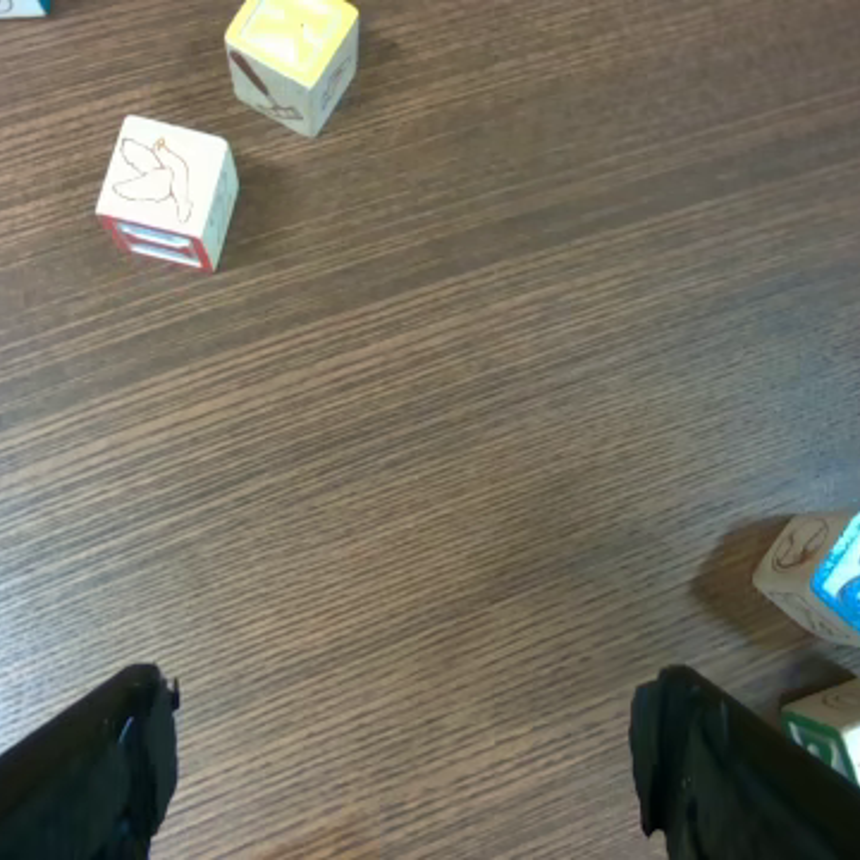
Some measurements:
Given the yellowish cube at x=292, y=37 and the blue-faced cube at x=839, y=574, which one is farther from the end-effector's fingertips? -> the yellowish cube
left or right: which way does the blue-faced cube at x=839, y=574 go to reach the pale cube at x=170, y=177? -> left
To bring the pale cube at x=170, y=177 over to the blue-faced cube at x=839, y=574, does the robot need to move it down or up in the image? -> down
